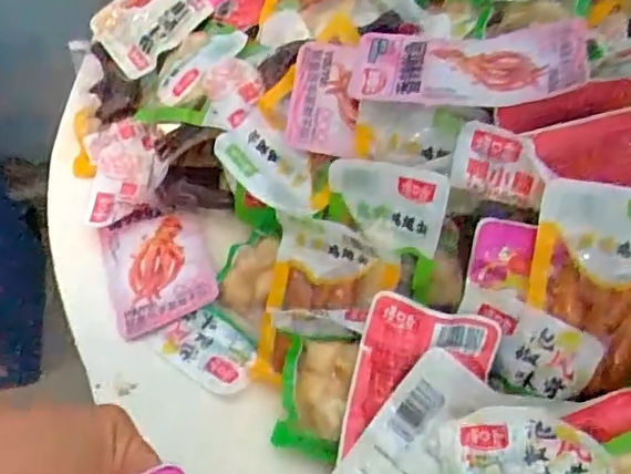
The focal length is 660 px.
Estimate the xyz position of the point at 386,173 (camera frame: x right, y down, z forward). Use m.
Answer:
(0.046, -0.041, 0.427)

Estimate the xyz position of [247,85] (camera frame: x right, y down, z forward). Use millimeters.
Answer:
(-49, -109, 478)

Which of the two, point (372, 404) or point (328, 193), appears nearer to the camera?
point (372, 404)

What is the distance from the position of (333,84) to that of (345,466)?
0.24m

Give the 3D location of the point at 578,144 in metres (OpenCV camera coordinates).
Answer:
(0.157, -0.055, 0.395)

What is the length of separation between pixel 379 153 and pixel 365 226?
1.93 inches

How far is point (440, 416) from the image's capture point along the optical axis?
1.213ft

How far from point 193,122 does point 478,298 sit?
0.888ft

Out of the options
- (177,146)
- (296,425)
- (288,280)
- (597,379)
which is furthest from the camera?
(177,146)

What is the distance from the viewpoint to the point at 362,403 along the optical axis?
390mm

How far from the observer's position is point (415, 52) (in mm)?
438

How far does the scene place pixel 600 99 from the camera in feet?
1.27

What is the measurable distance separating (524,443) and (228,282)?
236mm

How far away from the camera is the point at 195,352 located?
465mm

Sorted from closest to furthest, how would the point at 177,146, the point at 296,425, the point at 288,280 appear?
the point at 296,425, the point at 288,280, the point at 177,146

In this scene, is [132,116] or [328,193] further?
[132,116]

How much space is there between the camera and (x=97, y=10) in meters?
0.69

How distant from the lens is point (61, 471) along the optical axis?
285 mm

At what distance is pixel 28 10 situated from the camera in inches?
28.36

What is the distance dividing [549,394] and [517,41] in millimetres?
222

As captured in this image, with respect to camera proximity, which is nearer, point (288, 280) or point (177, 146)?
point (288, 280)

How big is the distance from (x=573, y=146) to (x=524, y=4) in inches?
4.65

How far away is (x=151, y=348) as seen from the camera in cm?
47.0
